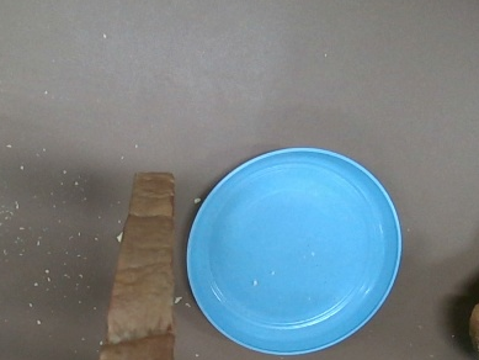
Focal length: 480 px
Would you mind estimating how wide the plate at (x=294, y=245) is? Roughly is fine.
20 centimeters
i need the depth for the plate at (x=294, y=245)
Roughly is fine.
45 centimeters
